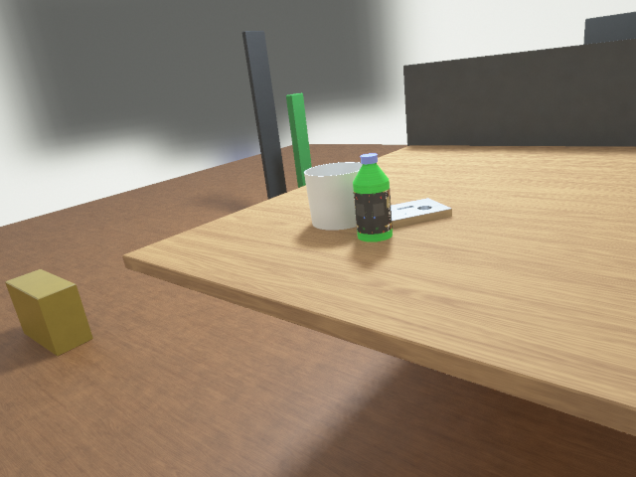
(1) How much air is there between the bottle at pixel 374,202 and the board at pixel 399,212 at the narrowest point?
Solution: ~11 mm
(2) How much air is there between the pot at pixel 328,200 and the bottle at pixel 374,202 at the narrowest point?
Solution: ~36 mm
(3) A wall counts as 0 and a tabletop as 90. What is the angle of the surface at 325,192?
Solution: ~2°
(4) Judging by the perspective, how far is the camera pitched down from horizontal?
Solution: ~19°
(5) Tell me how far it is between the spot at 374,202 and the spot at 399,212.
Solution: ~138 mm
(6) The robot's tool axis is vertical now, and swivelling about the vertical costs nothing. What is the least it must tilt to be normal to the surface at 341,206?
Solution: ~88°
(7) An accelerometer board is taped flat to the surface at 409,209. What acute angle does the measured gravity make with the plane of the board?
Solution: ~89°
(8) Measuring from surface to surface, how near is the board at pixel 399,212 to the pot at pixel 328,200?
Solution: ~8 mm
